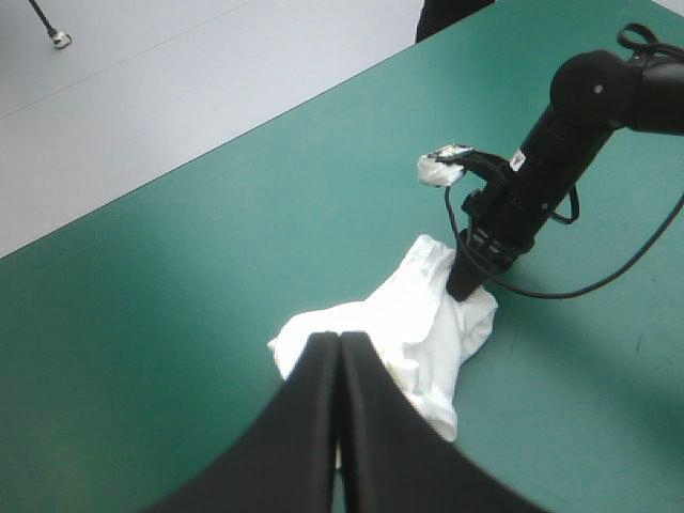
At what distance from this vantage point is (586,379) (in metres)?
0.491

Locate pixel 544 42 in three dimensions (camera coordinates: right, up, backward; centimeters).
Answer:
(29.3, 26.7, -75.7)

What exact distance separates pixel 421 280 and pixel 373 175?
0.187 m

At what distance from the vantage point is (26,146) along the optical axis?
2.148m

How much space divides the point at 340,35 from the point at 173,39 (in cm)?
77.6

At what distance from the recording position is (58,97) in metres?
2.301

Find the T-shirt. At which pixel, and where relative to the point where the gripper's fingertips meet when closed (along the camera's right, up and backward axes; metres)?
[395,321], offset (0.054, -0.056, -0.386)

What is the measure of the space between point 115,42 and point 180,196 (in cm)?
212.9

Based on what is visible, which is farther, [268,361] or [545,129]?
[268,361]

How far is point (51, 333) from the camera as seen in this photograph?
0.602 metres

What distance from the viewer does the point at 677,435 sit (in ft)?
1.491

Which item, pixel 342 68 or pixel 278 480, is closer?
pixel 278 480

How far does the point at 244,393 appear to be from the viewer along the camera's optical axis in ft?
1.738

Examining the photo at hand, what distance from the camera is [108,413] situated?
1.769 feet

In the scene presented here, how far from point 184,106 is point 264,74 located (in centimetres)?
35.4

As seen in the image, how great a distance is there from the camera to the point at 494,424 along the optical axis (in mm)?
480

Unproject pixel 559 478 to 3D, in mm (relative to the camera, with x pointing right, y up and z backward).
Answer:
(186, -209, -449)

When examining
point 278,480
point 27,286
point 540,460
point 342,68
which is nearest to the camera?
point 278,480
